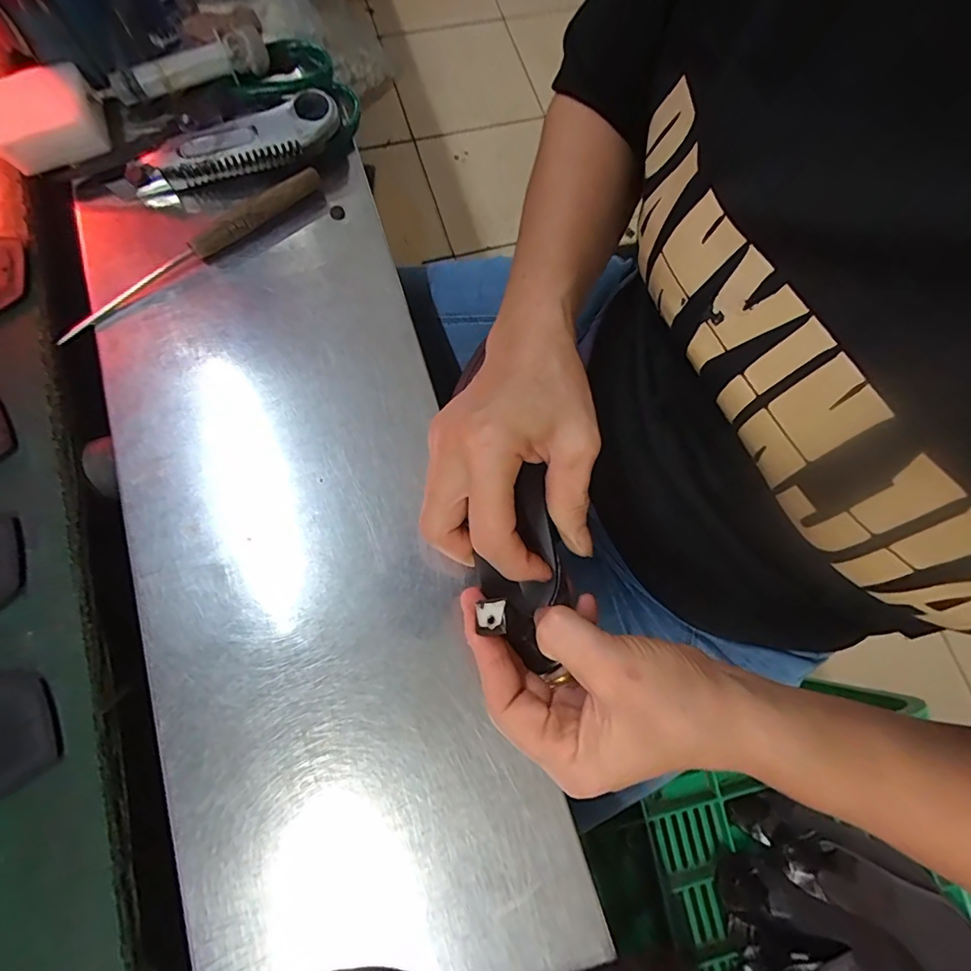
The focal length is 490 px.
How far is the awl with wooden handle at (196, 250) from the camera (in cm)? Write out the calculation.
Opposite edges: (57, 341), (317, 171)
Physical size parallel to the image plane: about 20.6 cm
Size in pixels = sqrt((317 - 57)^2 + (341 - 171)^2) = 311 px
Distance from the camera = focal length * physical size / size in pixels = 490 * 20.6 / 311 = 32.5 cm
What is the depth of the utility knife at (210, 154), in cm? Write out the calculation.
Opposite edges: (112, 192), (340, 111)
Physical size parallel to the image plane: about 16.6 cm
Size in pixels = sqrt((340 - 112)^2 + (192 - 111)^2) = 242 px
Distance from the camera = focal length * physical size / size in pixels = 490 * 16.6 / 242 = 33.6 cm
